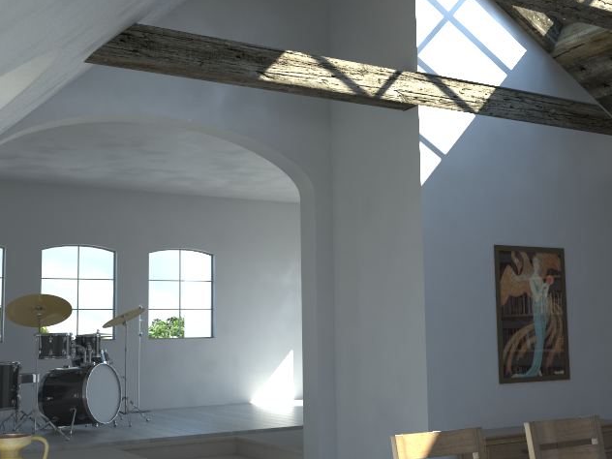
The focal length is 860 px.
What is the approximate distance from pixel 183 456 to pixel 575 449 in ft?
16.1

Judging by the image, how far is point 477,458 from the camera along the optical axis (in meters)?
3.68

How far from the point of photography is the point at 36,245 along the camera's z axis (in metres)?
11.2

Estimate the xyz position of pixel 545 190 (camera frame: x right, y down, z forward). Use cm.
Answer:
(192, -32, 678)

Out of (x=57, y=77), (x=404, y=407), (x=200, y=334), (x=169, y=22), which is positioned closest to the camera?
(x=57, y=77)

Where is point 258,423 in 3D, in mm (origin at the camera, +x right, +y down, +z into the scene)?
(-509, 2080, 9232)

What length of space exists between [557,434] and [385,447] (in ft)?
8.52

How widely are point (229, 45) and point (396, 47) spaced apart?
1.54 m

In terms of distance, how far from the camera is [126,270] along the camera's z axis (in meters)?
11.7

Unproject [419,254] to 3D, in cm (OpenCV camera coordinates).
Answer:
(82, 18, 616)

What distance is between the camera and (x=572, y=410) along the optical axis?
6.65 metres

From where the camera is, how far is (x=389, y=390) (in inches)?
252

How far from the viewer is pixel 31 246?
11.1m

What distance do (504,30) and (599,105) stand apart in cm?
116

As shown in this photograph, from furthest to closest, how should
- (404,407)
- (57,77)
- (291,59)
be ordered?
(404,407)
(291,59)
(57,77)

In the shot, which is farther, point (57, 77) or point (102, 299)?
point (102, 299)

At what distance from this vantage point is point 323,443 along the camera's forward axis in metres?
6.99

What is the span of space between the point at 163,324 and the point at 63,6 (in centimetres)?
944

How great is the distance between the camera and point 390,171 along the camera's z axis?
21.5ft

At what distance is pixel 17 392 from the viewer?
873cm

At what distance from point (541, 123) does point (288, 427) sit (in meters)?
4.08

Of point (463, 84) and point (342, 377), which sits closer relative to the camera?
point (463, 84)

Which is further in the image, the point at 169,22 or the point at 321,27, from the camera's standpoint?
the point at 321,27
